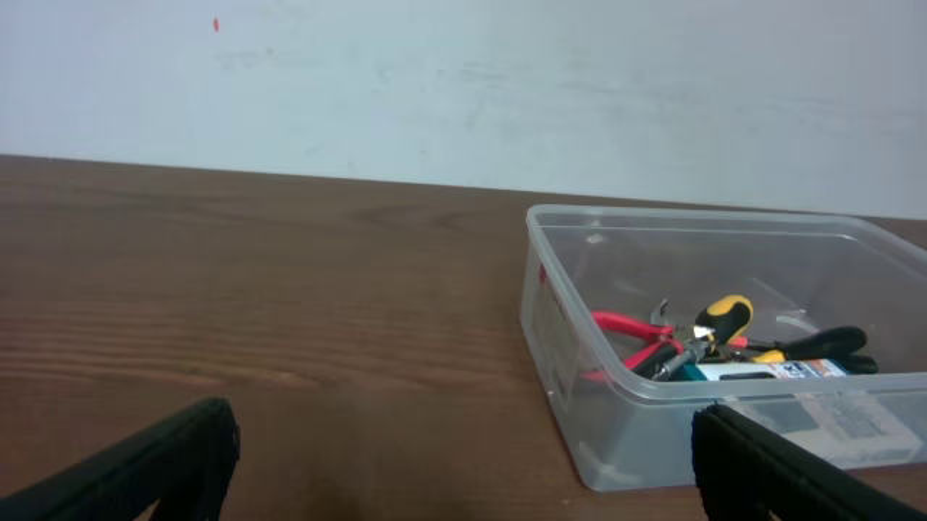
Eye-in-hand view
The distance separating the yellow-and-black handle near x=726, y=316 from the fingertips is 12.9 inches.
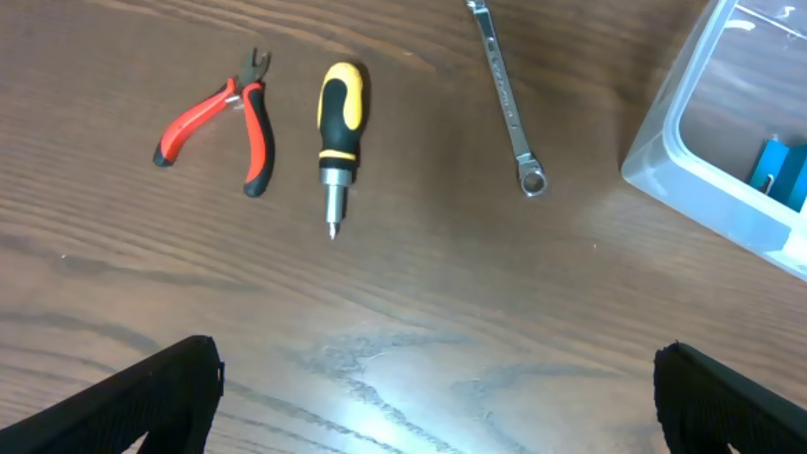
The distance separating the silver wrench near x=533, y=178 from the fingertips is 9.3 inches.
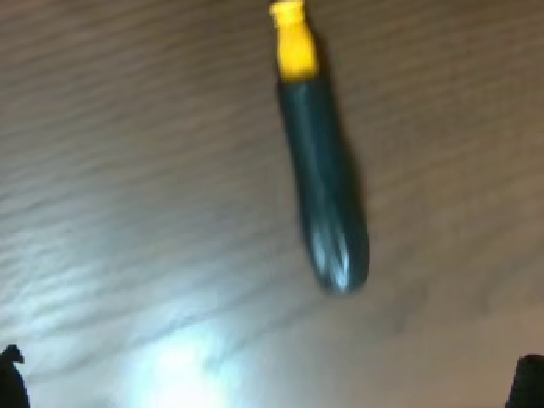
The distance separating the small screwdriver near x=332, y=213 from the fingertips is 3.3 inches.
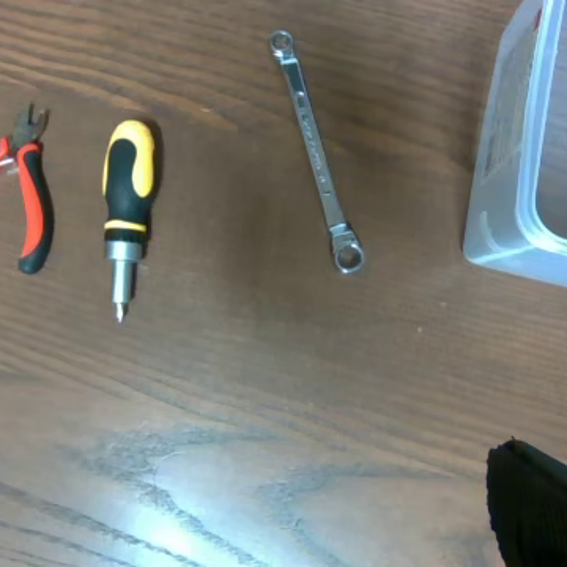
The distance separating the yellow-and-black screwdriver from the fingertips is 9.2 inches.
